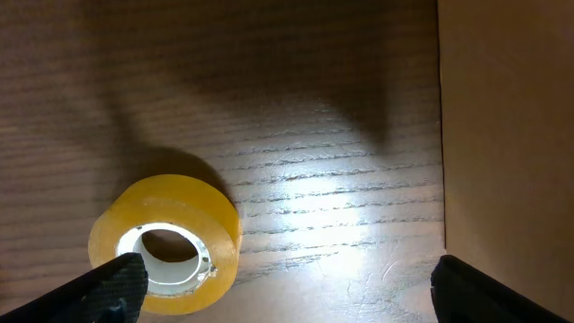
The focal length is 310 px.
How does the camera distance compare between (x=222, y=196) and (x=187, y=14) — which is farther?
(x=222, y=196)

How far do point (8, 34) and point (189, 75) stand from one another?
0.058 metres

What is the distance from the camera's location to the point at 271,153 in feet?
0.386

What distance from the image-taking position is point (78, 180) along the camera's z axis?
119 millimetres

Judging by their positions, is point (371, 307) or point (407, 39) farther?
point (371, 307)

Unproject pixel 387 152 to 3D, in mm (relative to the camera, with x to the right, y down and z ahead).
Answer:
(39, -4, 119)

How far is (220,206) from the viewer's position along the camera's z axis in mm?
113

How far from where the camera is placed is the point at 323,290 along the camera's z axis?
146 millimetres

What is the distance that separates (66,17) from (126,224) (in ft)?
0.229

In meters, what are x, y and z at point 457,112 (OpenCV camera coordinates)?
(0.060, -0.017, 0.108)

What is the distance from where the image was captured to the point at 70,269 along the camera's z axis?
0.136 metres

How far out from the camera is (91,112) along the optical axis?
109 mm

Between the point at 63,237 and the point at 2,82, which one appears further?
the point at 63,237

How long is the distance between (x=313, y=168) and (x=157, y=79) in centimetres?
6.5

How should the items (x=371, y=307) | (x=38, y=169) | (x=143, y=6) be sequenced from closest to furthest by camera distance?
(x=143, y=6) < (x=38, y=169) < (x=371, y=307)

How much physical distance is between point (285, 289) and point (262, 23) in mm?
115

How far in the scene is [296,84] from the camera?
4.26 inches

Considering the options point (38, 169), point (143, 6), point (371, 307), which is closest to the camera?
point (143, 6)

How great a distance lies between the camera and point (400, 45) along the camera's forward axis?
0.104 meters

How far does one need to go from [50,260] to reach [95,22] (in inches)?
4.10

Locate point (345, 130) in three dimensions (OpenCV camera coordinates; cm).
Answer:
(2.2, -1.2, 11.5)

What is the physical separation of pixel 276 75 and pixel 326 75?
17mm

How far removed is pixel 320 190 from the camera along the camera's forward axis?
0.409ft
